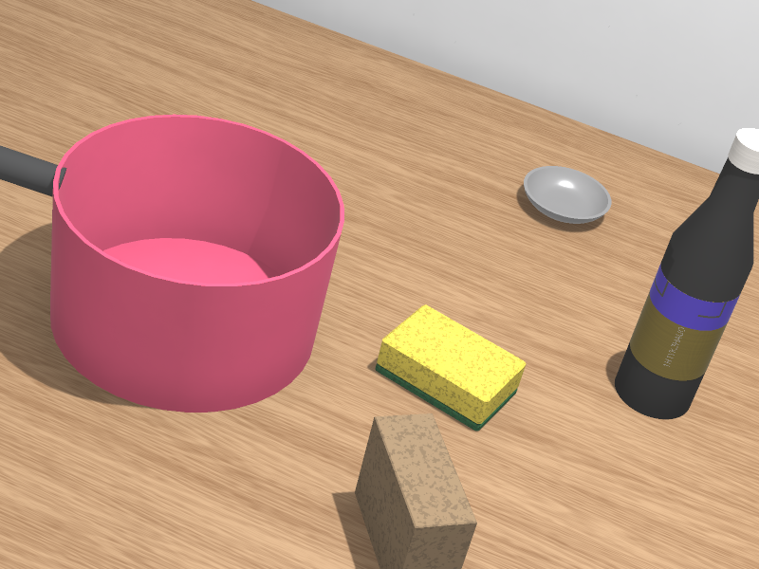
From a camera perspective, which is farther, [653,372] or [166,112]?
[166,112]

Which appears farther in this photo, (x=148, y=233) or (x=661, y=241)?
(x=661, y=241)

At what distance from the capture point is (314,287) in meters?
0.95

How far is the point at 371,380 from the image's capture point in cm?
102.6

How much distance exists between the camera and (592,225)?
4.070 ft

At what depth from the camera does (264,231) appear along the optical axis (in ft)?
3.57

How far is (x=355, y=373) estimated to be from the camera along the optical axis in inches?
40.53

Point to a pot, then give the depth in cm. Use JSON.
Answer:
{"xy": [190, 230], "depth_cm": 110.5}

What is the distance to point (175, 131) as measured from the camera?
41.19 inches

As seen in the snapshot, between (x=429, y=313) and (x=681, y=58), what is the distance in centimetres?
42.2

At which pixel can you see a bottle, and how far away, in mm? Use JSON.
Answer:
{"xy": [694, 291], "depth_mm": 981}

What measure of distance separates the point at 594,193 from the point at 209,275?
1.242ft

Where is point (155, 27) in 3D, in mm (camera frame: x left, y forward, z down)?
(218, 1366, -250)

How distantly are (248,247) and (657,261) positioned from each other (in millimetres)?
361

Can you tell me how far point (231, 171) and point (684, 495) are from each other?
0.41 meters

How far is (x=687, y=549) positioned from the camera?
95.4 centimetres

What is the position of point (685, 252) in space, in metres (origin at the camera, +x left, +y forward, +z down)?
(-0.212, 0.976, -0.022)

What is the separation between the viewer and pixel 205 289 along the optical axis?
35.23 inches

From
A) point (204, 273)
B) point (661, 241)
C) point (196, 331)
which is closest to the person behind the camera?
point (196, 331)
